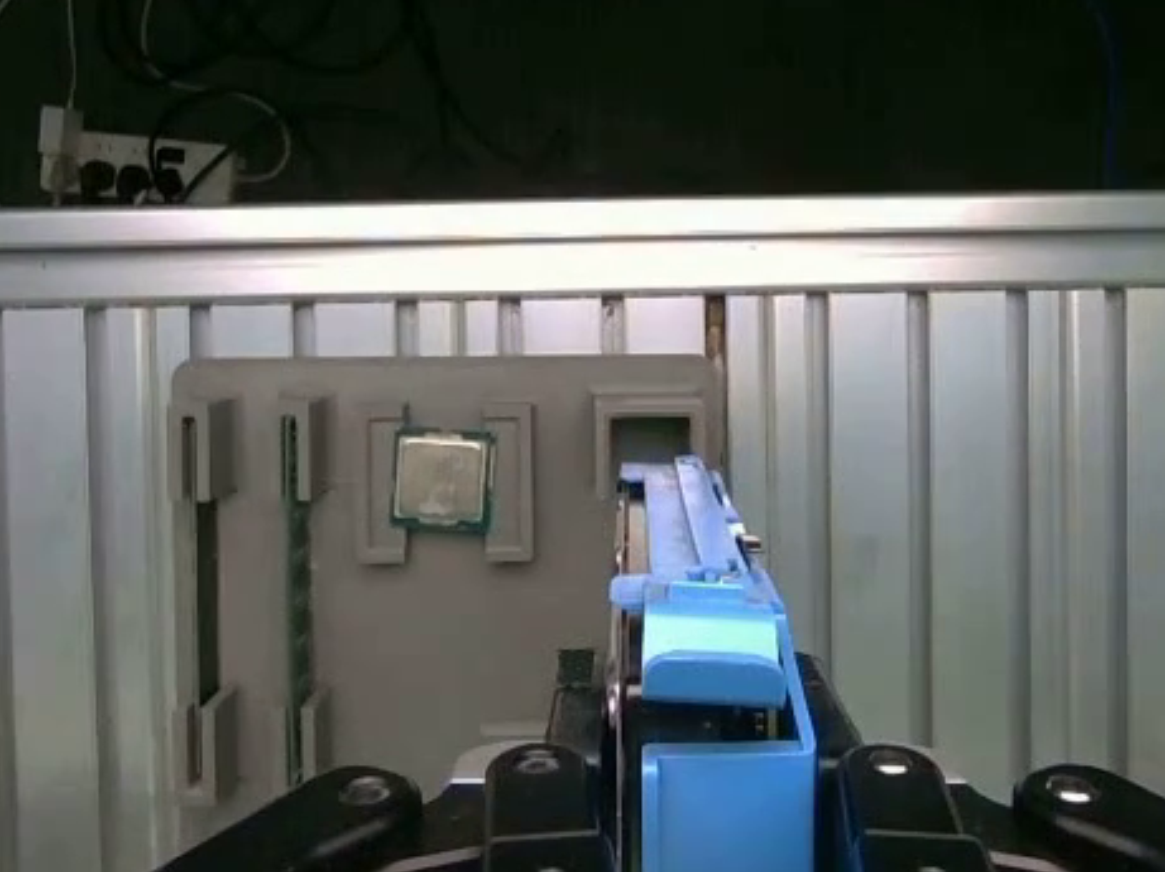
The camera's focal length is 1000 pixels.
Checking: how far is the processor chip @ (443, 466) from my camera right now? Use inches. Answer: approx. 14in
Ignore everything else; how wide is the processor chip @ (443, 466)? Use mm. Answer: approx. 34mm
